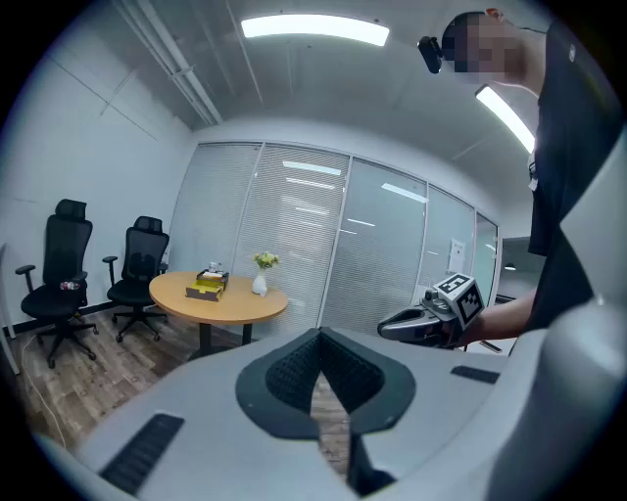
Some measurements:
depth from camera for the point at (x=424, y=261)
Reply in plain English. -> Relative to the camera, the point at (x=424, y=261) sits at a depth of 5.2 feet.
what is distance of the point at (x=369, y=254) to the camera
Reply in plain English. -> Measured from the camera, the point at (x=369, y=254) is 5.2 feet away.
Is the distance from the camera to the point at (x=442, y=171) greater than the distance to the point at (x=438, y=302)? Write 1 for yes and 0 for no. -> 1
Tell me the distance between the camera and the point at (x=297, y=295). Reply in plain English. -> The point at (x=297, y=295) has a depth from the camera of 5.1 feet.
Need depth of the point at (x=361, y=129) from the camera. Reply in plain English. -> From the lens, the point at (x=361, y=129) is about 5.3 feet away.
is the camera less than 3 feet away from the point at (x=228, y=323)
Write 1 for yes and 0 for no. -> 1
